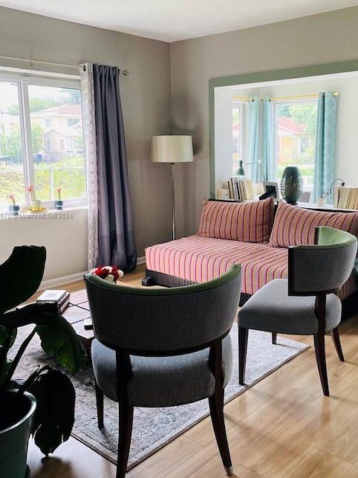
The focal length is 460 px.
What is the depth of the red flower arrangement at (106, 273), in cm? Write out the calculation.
Opposite edges: (90, 270), (123, 276)
True span ≈ 21.7 cm
Apparent span = √((123 − 90)² + (276 − 270)²) = 34 px
Distance = focal length × true span / apparent span = 460 × 21.7 / 34 = 293.6 cm
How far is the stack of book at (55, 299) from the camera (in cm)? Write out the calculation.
Opposite edges: (36, 301), (69, 301)
True span ≈ 22.5 cm
Apparent span = 69 − 36 = 33 px
Distance = focal length × true span / apparent span = 460 × 22.5 / 33 = 313.6 cm
